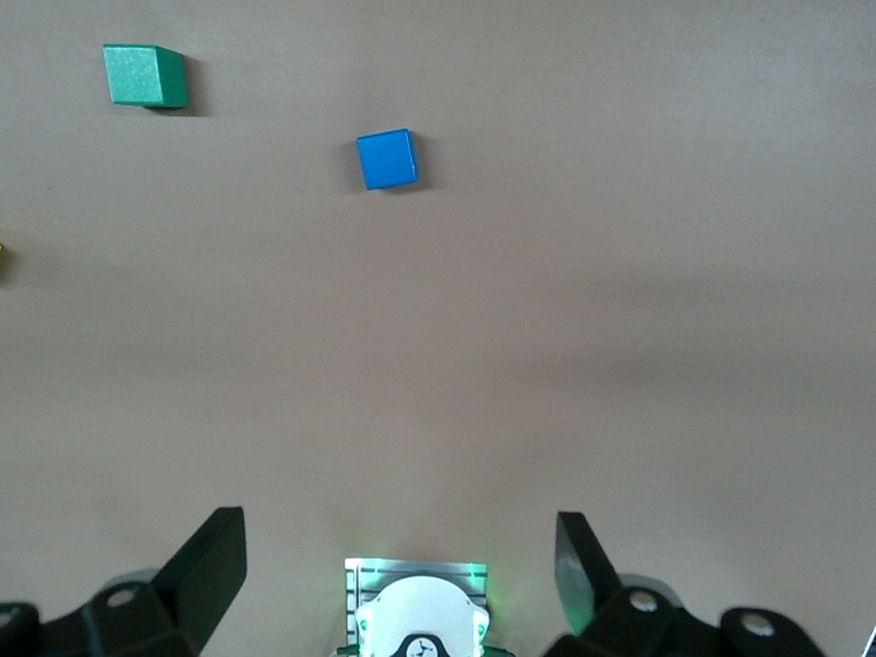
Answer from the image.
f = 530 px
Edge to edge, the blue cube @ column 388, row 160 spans 5.4 centimeters.
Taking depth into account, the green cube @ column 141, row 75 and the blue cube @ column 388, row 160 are 23.4 centimeters apart.
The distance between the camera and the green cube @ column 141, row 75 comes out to 47.7 centimeters.
